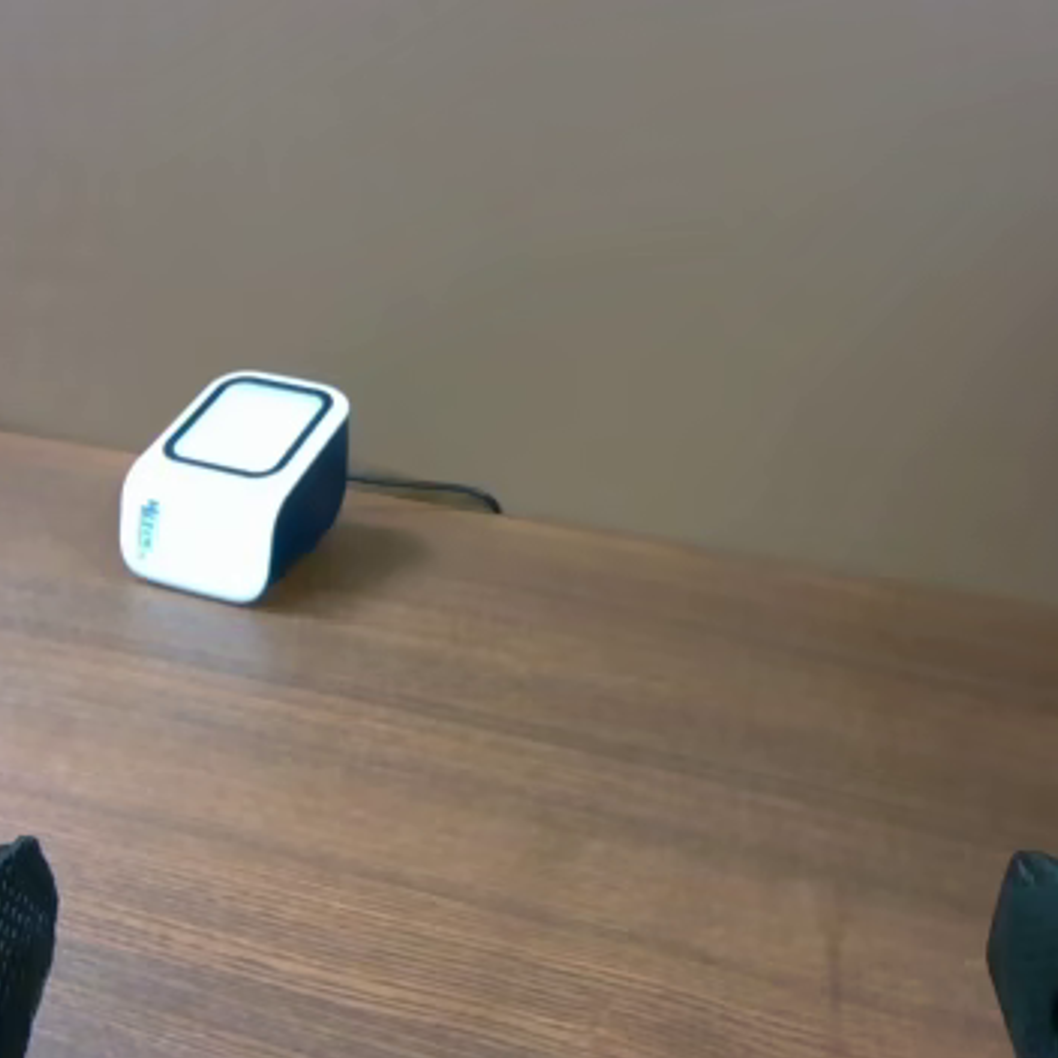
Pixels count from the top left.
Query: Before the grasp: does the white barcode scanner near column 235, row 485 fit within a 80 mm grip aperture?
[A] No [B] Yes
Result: [A]
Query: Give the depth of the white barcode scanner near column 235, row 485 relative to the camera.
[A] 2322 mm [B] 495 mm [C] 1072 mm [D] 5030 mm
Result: [B]
